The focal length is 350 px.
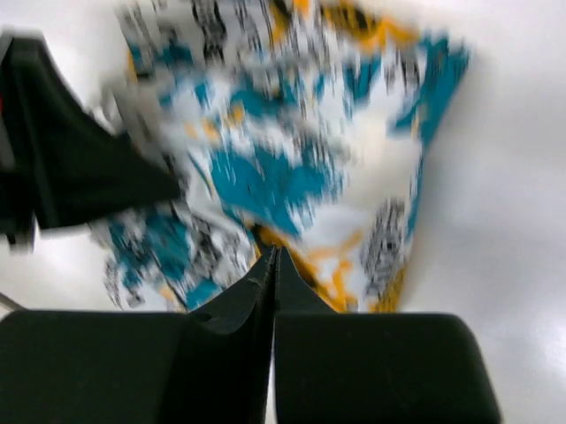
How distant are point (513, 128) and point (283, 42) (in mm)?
147

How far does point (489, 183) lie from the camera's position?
213mm

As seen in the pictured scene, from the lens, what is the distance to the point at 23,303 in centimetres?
44.2

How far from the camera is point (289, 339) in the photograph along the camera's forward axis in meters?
0.033

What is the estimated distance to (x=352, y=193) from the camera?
205 mm

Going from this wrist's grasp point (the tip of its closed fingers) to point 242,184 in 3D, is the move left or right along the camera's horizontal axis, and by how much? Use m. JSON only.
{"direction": "left", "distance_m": 0.025}

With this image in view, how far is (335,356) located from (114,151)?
21.0 centimetres

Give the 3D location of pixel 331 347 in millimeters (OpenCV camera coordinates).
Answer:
(4, 13, 32)

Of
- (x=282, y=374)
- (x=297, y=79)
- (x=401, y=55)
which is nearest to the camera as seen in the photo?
(x=282, y=374)

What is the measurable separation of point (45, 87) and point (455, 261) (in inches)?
10.09

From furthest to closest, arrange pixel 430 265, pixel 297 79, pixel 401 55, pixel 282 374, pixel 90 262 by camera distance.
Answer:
1. pixel 90 262
2. pixel 430 265
3. pixel 297 79
4. pixel 401 55
5. pixel 282 374

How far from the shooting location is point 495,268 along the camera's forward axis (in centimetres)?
22.4

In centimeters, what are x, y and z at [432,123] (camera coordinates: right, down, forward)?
(8.0, -4.8, 19.4)

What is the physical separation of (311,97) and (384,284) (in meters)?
0.124

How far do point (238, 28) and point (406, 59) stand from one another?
11.3 cm

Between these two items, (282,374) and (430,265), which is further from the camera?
(430,265)

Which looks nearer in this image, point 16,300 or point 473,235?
point 473,235

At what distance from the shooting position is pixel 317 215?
213 millimetres

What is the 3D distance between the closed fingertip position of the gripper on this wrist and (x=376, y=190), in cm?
8.2

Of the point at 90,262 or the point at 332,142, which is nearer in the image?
the point at 332,142

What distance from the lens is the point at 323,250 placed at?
21.8cm

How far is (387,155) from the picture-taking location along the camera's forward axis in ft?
0.648

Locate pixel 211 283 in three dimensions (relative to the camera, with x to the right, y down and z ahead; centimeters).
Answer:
(-5.9, 5.6, 25.9)

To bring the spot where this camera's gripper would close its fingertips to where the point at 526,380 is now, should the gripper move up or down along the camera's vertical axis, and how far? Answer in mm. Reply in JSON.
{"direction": "down", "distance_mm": 97}

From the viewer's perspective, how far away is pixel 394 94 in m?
0.192

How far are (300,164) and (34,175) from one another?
0.146 meters

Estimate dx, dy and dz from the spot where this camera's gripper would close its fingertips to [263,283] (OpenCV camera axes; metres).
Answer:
(-0.002, 0.003, -0.047)
